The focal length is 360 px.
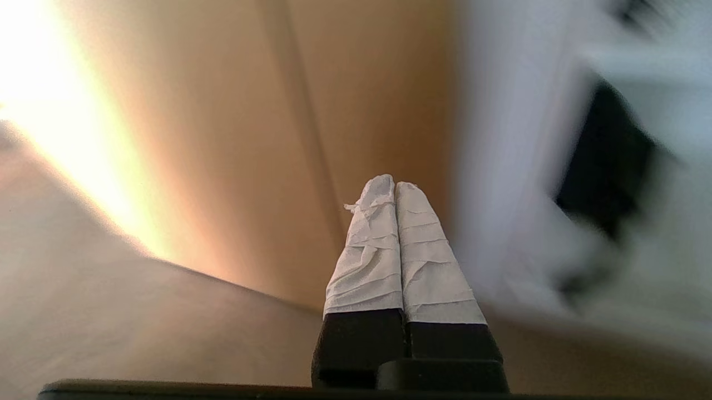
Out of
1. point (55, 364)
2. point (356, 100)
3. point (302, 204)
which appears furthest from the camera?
point (55, 364)

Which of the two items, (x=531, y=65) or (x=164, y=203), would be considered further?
(x=164, y=203)

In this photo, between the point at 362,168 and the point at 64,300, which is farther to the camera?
the point at 64,300

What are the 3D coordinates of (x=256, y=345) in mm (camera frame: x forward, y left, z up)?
(797, 225, -311)

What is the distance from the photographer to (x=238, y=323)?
84.1 cm

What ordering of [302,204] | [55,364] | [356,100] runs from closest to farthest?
[356,100], [302,204], [55,364]

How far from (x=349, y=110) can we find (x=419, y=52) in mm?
101

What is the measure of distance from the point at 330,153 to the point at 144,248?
2.726 feet

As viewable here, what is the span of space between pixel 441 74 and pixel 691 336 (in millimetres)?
684

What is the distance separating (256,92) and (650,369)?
2.688ft

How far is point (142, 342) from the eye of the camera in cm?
85.1

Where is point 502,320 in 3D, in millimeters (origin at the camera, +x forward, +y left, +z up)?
(753, -304, -240)

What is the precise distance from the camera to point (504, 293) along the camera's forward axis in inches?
28.70

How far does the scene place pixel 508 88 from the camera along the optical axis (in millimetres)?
411

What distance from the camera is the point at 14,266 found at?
1096 millimetres

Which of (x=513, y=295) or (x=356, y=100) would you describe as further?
(x=513, y=295)

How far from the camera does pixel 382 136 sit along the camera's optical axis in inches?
15.66

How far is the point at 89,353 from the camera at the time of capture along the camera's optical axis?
33.40 inches

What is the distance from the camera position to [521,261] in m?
0.646

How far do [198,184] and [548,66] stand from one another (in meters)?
0.562

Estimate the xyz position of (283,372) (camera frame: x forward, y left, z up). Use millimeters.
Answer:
(748, 154, -348)

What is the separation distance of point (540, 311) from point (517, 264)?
0.521 feet

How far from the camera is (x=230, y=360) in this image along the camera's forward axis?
783 mm
